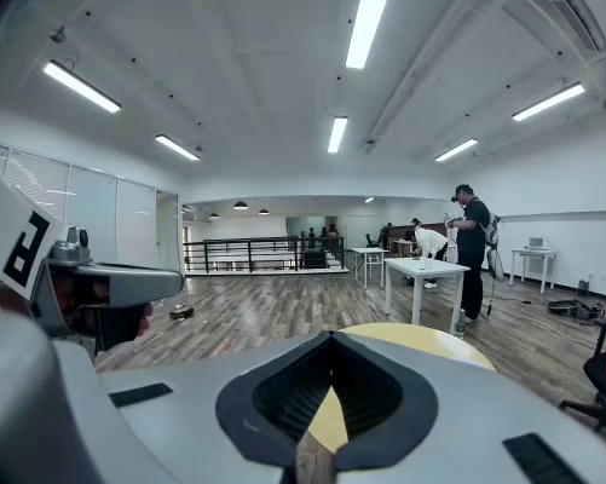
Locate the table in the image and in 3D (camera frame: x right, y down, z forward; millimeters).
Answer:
(431, 341), at (450, 366, 506)

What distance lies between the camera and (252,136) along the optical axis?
4.090 metres

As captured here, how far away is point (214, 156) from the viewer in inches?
181.85

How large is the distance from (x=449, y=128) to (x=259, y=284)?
5.397 metres

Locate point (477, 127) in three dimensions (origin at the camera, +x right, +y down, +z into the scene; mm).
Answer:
(3470, -2430, 2351)

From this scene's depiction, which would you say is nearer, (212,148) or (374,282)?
(374,282)

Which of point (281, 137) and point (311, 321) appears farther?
point (281, 137)

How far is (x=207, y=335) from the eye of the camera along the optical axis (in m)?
1.911

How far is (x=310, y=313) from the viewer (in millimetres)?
2430

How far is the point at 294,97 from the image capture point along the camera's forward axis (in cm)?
280.6

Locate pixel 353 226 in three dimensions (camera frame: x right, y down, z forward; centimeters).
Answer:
(157.5, -47.7, 550.4)

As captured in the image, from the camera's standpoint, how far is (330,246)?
533.4 centimetres

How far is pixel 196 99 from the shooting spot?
107.22 inches

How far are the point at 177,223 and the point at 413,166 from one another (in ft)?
22.085

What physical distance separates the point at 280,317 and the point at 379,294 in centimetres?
173.1

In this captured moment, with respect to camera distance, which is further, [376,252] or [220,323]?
[376,252]

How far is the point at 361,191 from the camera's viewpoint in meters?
4.555

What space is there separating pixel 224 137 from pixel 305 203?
9.365 ft
